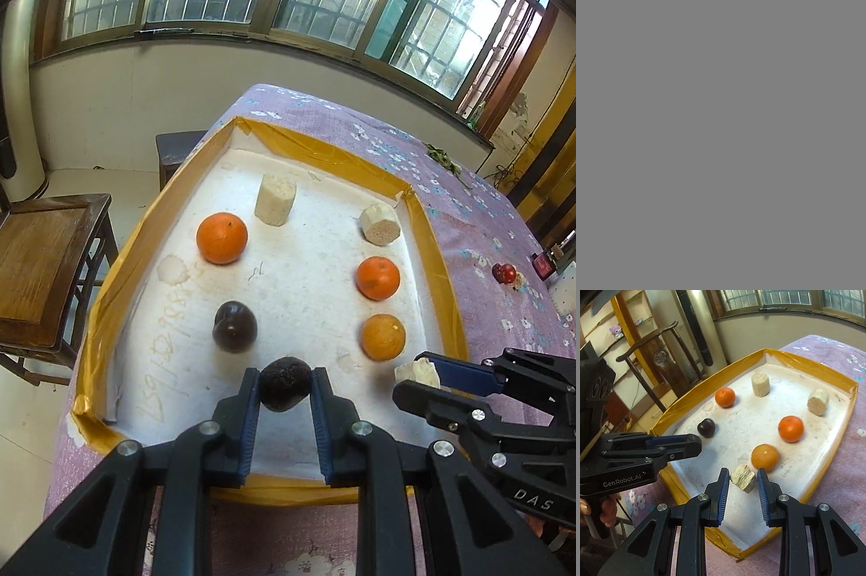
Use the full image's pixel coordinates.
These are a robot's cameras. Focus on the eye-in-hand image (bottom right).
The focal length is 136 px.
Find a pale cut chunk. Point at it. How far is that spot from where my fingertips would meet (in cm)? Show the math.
Where the fingertips would meet: at (742, 474), depth ≈ 12.9 cm
Pale cut chunk: at (744, 480), depth ≈ 11.3 cm
Ahead = object depth − fingertip depth = 11.3 − 12.9 = -1.6 cm
Right of the fingertips ≈ 0.1 cm
Down from the fingertips ≈ 0.1 cm
Total distance = √(ahead² + right² + down²) = √((-1.6)² + 0.1² + 0.1²) = 1.6 cm
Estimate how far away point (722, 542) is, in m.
0.092
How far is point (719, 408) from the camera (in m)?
0.236
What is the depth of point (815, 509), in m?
0.068
